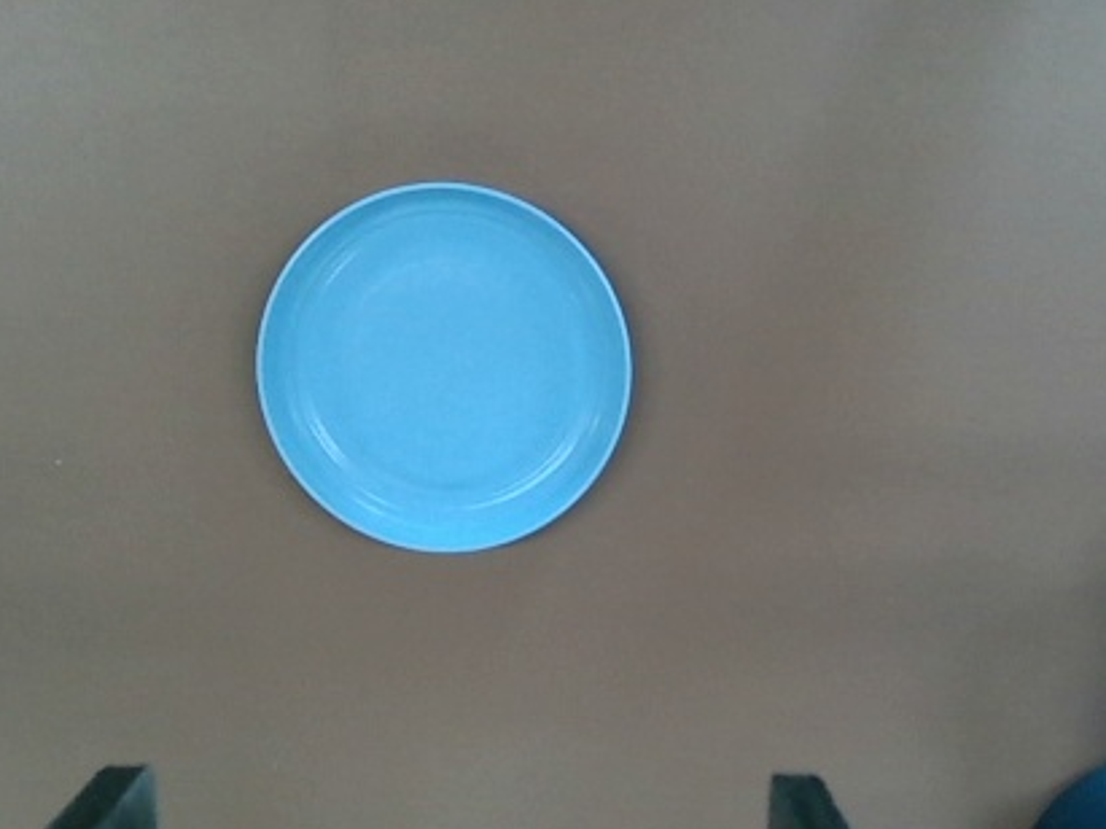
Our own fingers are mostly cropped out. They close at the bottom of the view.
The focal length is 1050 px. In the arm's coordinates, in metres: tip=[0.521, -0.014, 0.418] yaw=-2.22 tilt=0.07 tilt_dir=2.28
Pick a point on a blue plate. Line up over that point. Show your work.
Blue plate: pixel (448, 370)
Where the gripper would land: (525, 391)
Error right in the image ≈ -0.042 m
Error up in the image ≈ 0.012 m
Image right, in the arm's axes = (cos(yaw), sin(yaw)) = (cos(-2.22), sin(-2.22)) = (-0.605, -0.797)
Image up, in the arm's axes = (-sin(yaw), cos(yaw)) = (0.797, -0.605)
Move = error right × image right + error up × image up = -0.042 × (-0.605, -0.797) + 0.012 × (0.797, -0.605) = (0.035, 0.026) m
Goal = tip + move = (0.521, -0.014) + (0.035, 0.026) = (0.556, 0.012) m
Distance to move = √(0.035² + 0.026²) = 0.044 m
Already lined up (within 0.02 m)? 0.044 ≥ 0.02, so no
